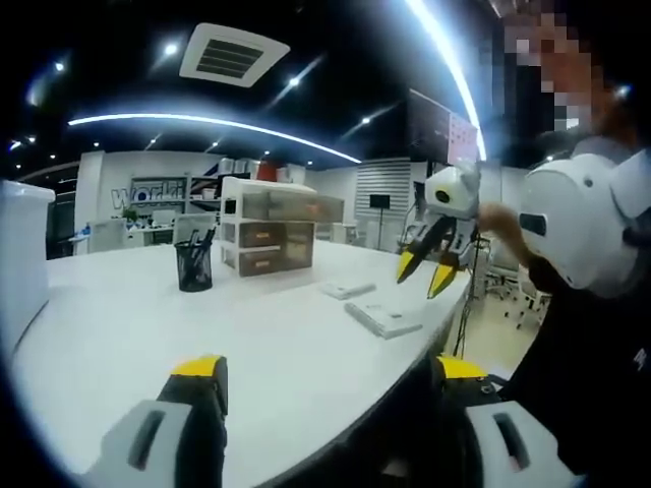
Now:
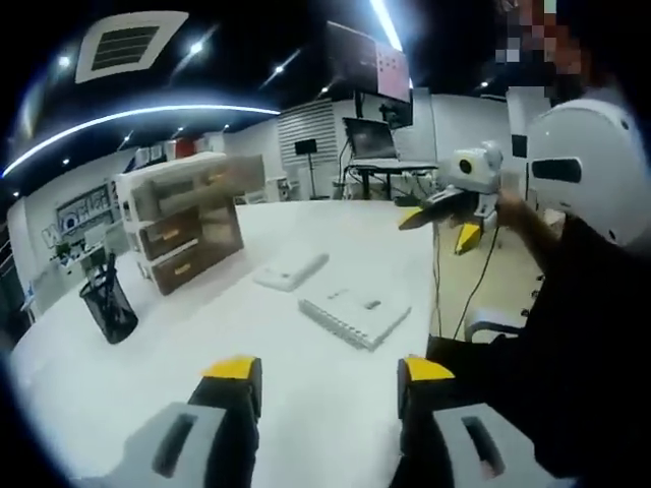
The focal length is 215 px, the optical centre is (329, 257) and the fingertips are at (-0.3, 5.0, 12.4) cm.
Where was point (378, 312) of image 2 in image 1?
[398, 321]
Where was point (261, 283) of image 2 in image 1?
[321, 290]
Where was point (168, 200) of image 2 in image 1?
[273, 211]
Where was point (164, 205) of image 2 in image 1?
[270, 213]
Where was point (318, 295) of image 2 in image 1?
[361, 304]
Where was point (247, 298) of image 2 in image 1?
[309, 296]
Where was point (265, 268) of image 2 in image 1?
[327, 283]
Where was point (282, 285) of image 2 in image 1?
[336, 294]
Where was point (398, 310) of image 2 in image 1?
[411, 323]
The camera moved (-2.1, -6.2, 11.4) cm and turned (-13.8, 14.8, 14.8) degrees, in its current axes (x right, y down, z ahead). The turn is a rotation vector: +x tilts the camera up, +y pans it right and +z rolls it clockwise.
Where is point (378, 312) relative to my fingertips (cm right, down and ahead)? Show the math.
Match in image 1: (398, 321)
Lens distortion: small
Corrected for the turn = (398, 321) rotated by (13.8, -14.8, -14.8) degrees = (346, 255)
Disparity in y = 255 - 312 = -57 px
Pixels from centre = 255 - 257 = -2 px
Depth = (focal length * move down - pixels from centre * move ahead) / disparity = (215 * (-6.2) - (-2) * 11.4) / (-57) = (-1333 - (-22.8)) / (-57) = -1310.2 / (-57) = 23.0 cm
Right of the camera ~ 5.5 cm
Down from the camera ~ 6.1 cm
Offset = (right, down, depth) - fingertips = (5.5, 6.1, 23.0) - (-0.3, 5.0, 12.4) = (5.8, 1.1, 10.6) cm
Would the fingertips close on that exact spot? no
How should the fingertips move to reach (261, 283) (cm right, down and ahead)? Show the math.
Match in image 1: (321, 290)
Lens distortion: small
Corrected for the turn = (321, 290) rotated by (13.8, -14.8, -14.8) degrees = (267, 247)
Disparity in y = 247 - 283 = -36 px
Pixels from centre = 247 - 257 = -10 px
Depth = (focal length * move down - pixels from centre * move ahead) / disparity = (215 * (-6.2) - (-10) * 11.4) / (-36) = (-1333 - (-114)) / (-36) = -1219 / (-36) = 33.9 cm
Right of the camera ~ -11.1 cm
Down from the camera ~ 4.2 cm
Offset = (right, down, depth) - fingertips = (-11.1, 4.2, 33.9) - (-0.3, 5.0, 12.4) = (-10.8, -0.8, 21.5) cm
Would the fingertips close on that exact spot? no
